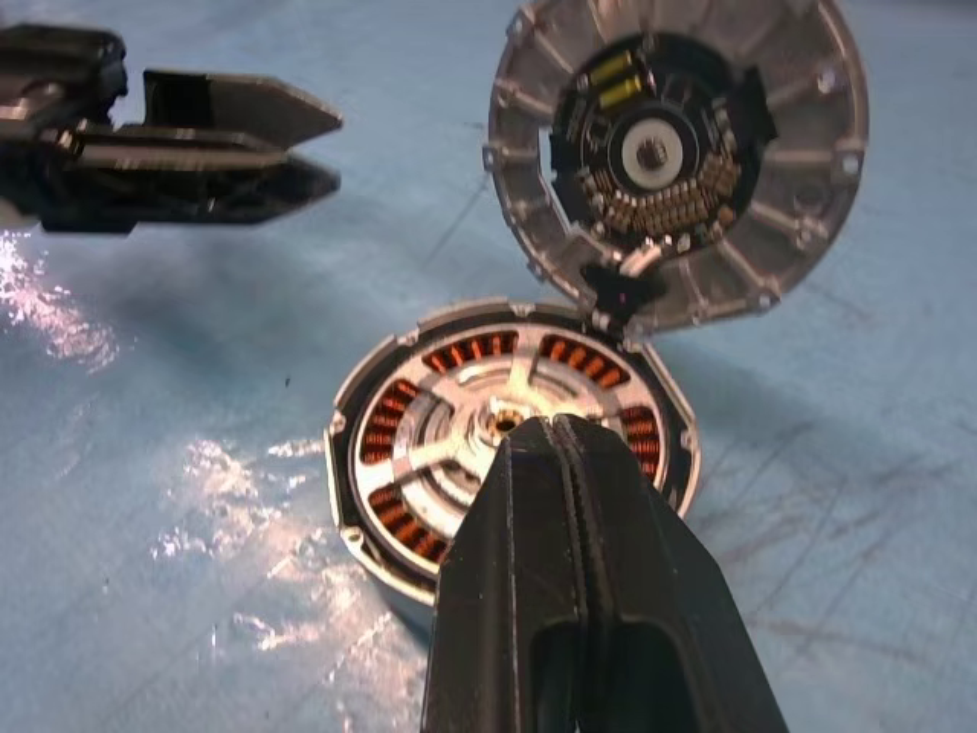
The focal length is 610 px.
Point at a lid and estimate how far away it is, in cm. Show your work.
Pixel: (677, 144)
Edge pixels: (486, 167), (861, 167)
Span in pixels = 861 - 486 = 375 px
Real span: about 9.1 cm
Depth = focal length * real span / span in pixels = 610 * 9.1 / 375 = 14.8 cm
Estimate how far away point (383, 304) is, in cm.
23.8
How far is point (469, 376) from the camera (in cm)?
17.1
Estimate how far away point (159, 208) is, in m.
0.197
